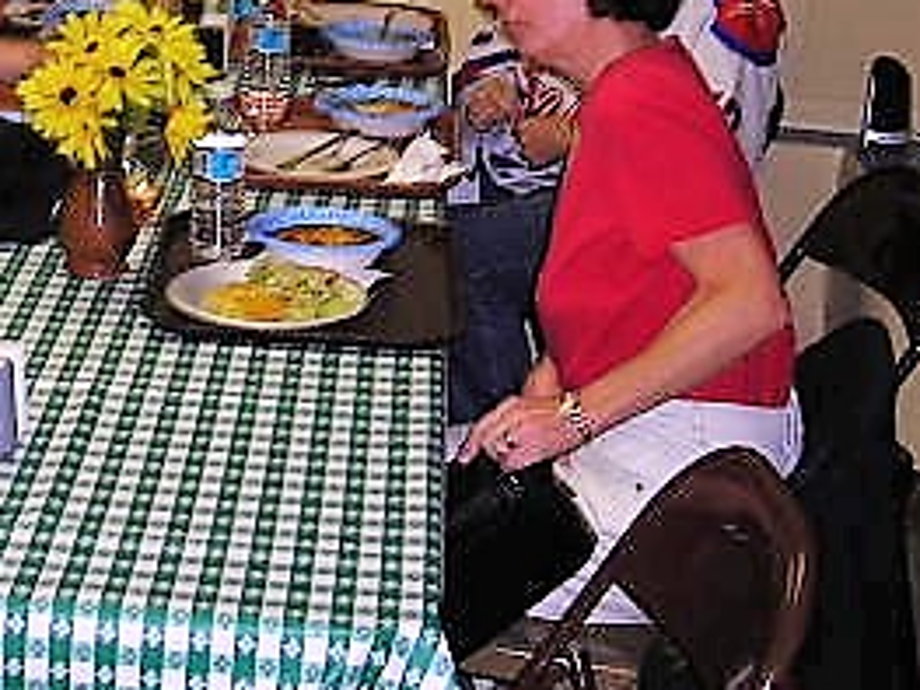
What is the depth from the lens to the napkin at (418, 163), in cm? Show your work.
Opposite edges: (388, 170), (460, 170)
Actual span parallel to the image plane ≈ 9.7 cm
Apparent span = 460 - 388 = 72 px
Focal length ≈ 2460 px
Distance = focal length * actual span / apparent span = 2460 * 9.7 / 72 = 331.4 cm
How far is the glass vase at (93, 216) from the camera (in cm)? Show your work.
Opposite edges: (98, 166), (98, 281)
Actual span parallel to the image plane ≈ 13.5 cm
Apparent span = 281 - 166 = 115 px
Distance = focal length * actual span / apparent span = 2460 * 13.5 / 115 = 288.8 cm
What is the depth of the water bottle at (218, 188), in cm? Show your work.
Opposite edges: (218, 130), (218, 260)
Actual span parallel to the image plane ≈ 15.5 cm
Apparent span = 260 - 130 = 130 px
Distance = focal length * actual span / apparent span = 2460 * 15.5 / 130 = 293.3 cm
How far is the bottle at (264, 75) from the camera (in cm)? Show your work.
Opposite edges: (264, 20), (264, 132)
Actual span parallel to the image plane ≈ 16.3 cm
Apparent span = 132 - 20 = 112 px
Distance = focal length * actual span / apparent span = 2460 * 16.3 / 112 = 358.0 cm
